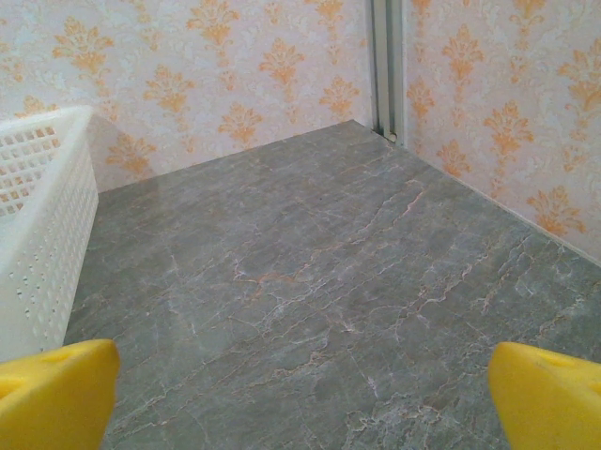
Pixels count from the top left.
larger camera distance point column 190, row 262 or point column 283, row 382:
Point column 190, row 262
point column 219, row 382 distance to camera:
21.4cm
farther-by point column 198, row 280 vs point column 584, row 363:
21.4cm
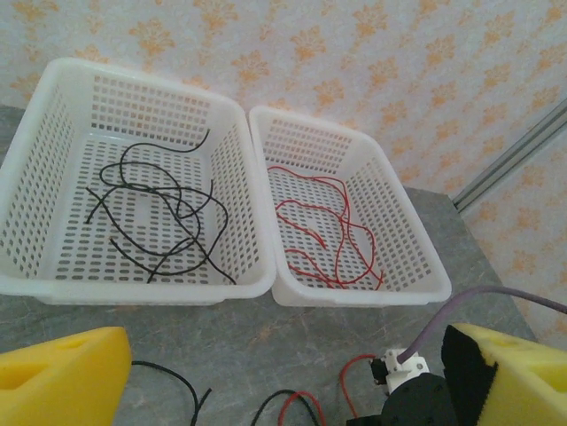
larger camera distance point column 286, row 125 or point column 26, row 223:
Point column 286, row 125
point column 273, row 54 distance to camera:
52.2cm
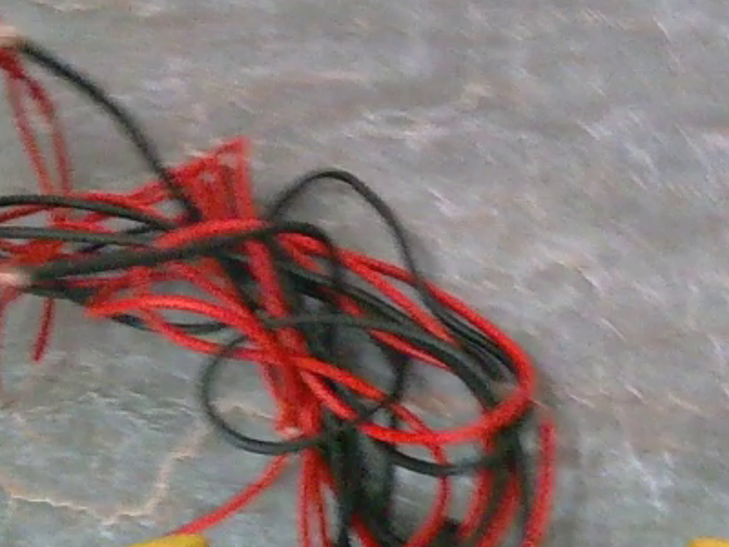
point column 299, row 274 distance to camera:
20.6cm
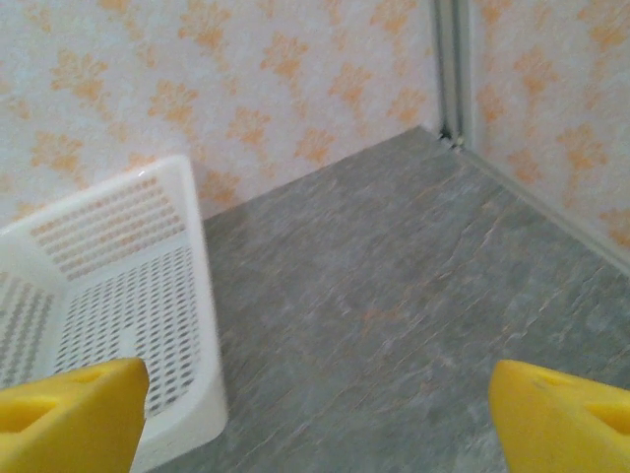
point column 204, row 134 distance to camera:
47.7cm
